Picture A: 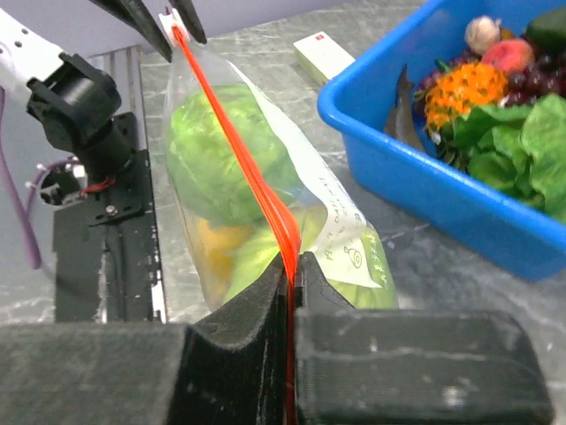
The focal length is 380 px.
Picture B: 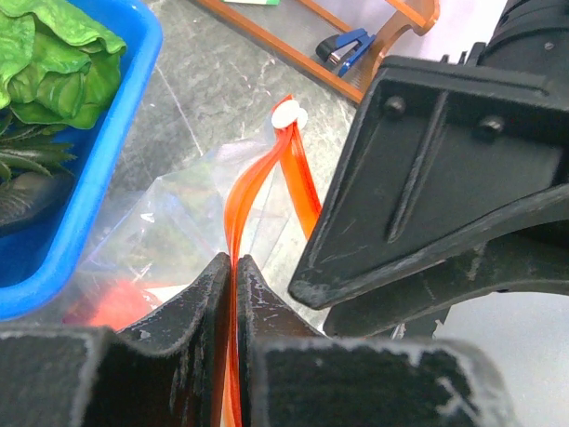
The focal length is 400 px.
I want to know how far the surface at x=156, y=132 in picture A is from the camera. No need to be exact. 59 centimetres
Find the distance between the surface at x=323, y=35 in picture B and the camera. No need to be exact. 72 centimetres
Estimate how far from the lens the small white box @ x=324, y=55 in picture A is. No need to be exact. 58 centimetres
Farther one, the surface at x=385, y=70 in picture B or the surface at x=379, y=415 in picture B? the surface at x=385, y=70 in picture B
